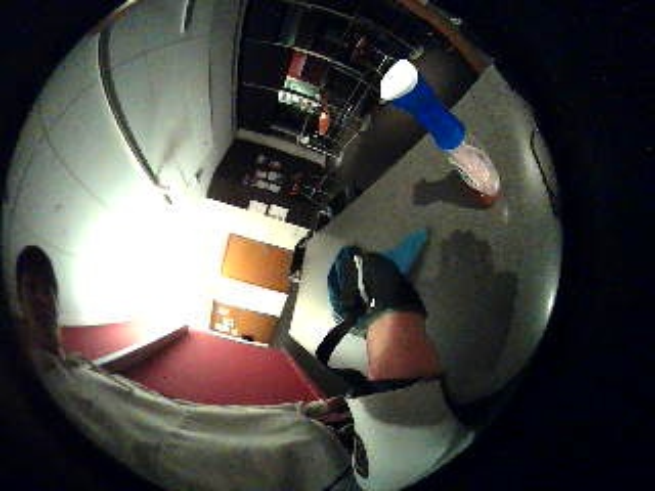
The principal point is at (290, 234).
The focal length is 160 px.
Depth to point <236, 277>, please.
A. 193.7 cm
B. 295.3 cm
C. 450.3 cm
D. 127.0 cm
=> C
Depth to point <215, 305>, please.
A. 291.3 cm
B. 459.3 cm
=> B
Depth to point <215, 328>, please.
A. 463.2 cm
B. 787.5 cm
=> A
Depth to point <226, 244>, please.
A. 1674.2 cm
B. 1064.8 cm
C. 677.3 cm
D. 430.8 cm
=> D
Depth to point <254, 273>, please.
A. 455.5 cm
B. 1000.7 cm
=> A
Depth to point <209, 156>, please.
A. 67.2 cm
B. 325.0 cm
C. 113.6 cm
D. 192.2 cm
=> B
